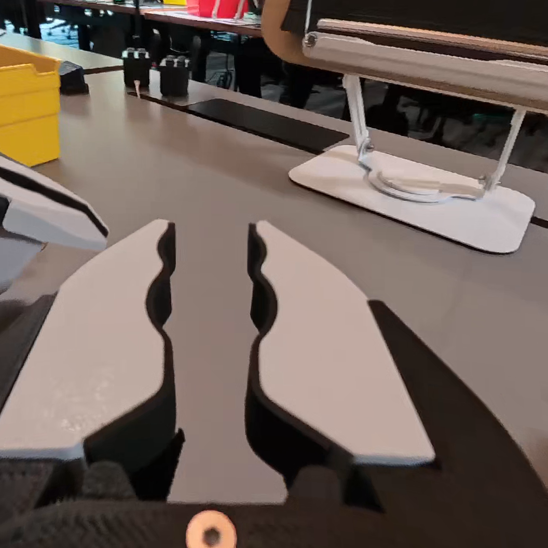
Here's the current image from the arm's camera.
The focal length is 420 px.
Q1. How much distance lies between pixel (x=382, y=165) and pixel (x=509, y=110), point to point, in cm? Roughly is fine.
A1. 208 cm

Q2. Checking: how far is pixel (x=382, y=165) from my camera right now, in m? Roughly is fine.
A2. 0.51 m

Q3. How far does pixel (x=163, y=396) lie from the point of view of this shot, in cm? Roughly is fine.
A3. 7 cm

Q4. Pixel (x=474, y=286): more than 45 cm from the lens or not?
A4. no

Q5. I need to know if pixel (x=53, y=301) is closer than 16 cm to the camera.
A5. yes

